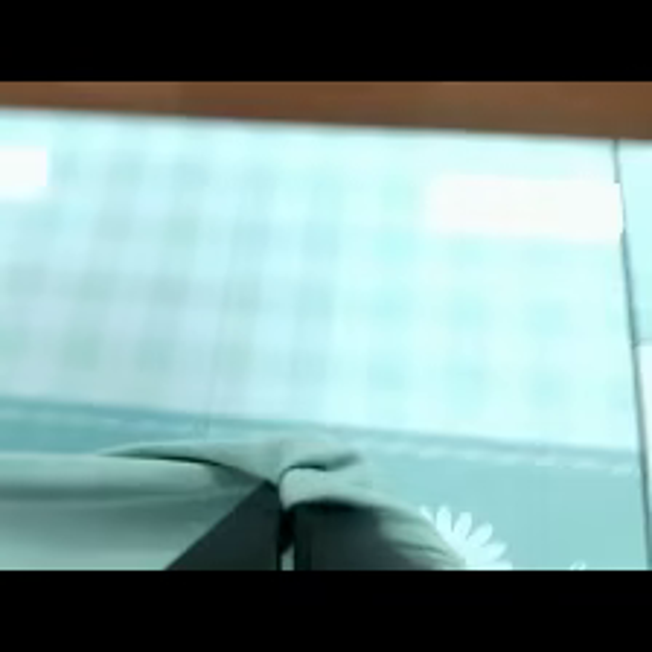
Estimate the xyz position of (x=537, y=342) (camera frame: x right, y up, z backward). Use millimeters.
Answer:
(262, 21, -690)

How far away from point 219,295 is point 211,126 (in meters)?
0.23

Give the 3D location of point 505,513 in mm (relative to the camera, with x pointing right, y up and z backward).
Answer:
(208, -142, -626)

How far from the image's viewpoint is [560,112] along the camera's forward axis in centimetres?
79.1

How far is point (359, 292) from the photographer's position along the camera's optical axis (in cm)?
71.9

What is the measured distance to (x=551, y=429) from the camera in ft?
2.15

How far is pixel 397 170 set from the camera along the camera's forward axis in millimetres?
774

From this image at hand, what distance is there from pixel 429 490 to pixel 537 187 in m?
0.37

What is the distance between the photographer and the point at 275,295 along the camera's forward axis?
0.72m

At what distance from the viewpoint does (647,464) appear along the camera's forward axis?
641mm

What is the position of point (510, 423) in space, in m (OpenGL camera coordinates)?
(0.225, -0.061, -0.659)

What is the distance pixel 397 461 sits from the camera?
25.48 inches

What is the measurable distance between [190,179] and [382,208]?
0.740 ft

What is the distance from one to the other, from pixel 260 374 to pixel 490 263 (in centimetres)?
27.8

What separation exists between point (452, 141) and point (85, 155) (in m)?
0.43

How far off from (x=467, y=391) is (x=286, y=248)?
0.816 feet

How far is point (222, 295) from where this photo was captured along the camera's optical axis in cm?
72.3

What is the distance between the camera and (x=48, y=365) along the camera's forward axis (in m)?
0.70
